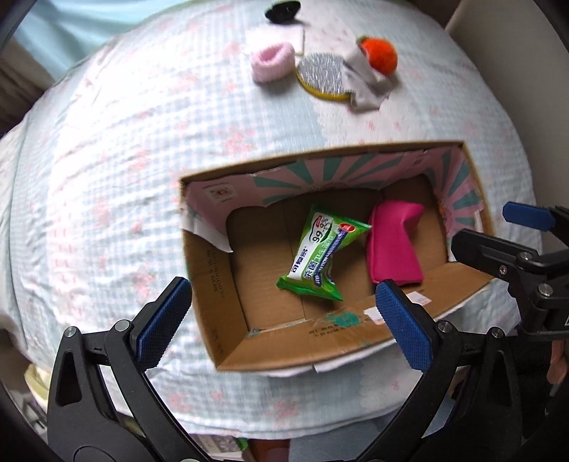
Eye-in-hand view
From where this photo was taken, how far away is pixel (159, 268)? 259 mm
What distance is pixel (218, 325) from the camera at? 175 mm
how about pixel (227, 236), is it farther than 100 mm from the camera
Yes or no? Yes
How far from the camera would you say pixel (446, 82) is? 309 mm
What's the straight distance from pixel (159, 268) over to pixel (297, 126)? 276 mm
